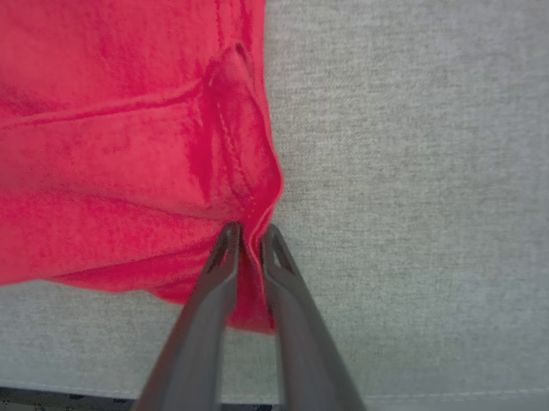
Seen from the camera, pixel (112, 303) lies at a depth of one hundred eight millimetres.
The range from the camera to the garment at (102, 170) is ninety-four millimetres.
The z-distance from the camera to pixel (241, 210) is one hundred millimetres.
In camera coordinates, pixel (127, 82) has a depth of ninety-five millimetres.
